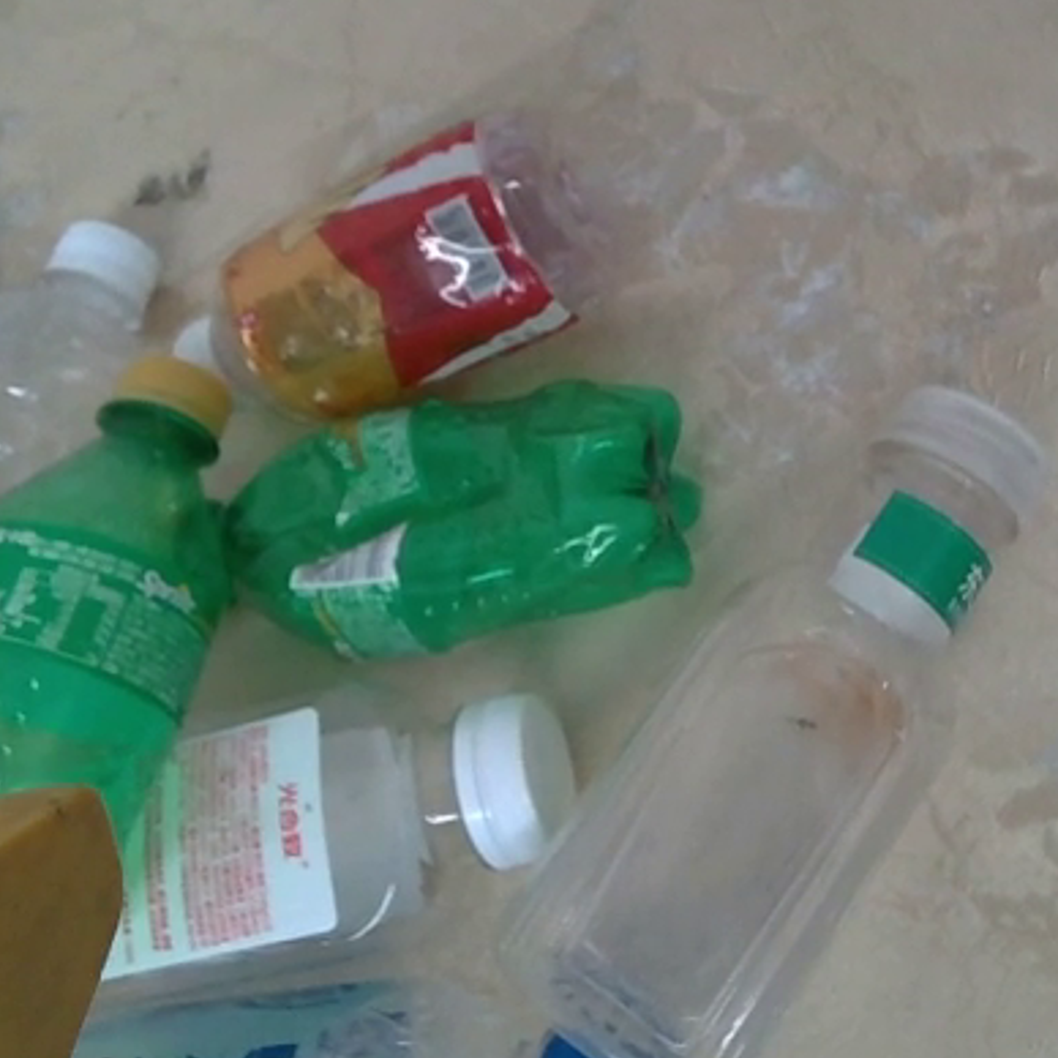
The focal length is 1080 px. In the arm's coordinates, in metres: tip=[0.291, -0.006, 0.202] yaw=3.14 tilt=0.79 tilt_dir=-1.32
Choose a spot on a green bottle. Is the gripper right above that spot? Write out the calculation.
Green bottle: at (55, 658)
Spot straight below the gripper: (809, 804)
Error right in the picture ≈ -0.156 m
Error up in the picture ≈ 0.029 m
Picture right, in the arm's axes = (cos(yaw), sin(yaw)) = (cos(3.14), sin(3.14)) = (-1.000, 0.002)
Picture up, in the arm's axes = (-sin(yaw), cos(yaw)) = (-0.002, -1.000)
Move = error right × picture right + error up × picture up = -0.156 × (-1.000, 0.002) + 0.029 × (-0.002, -1.000) = (0.156, -0.029) m
New position = tip + move = (0.291, -0.006) + (0.156, -0.029) = (0.447, -0.035) m
Length of the move = √(0.156² + (-0.029)²) = 0.159 m
Lined up (within 0.02 m)? 0.159 ≥ 0.02, so no
